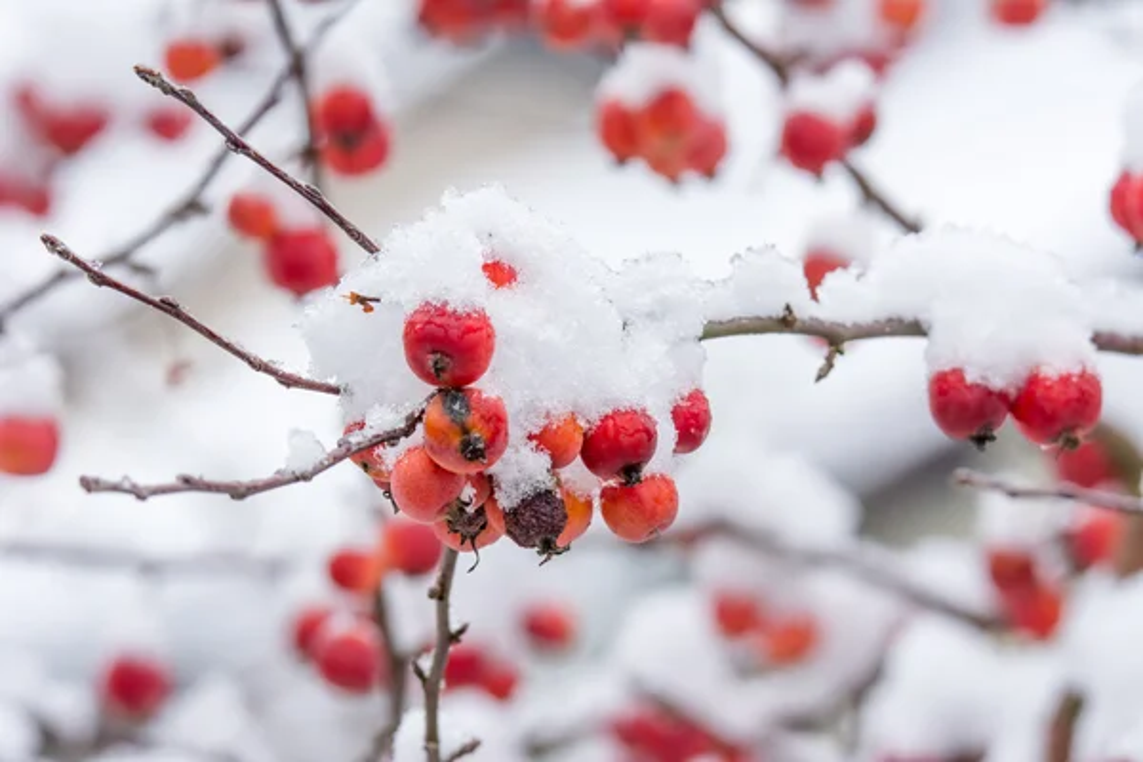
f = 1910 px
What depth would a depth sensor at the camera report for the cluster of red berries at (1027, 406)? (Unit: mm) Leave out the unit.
268
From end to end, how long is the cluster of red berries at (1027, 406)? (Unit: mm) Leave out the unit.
24
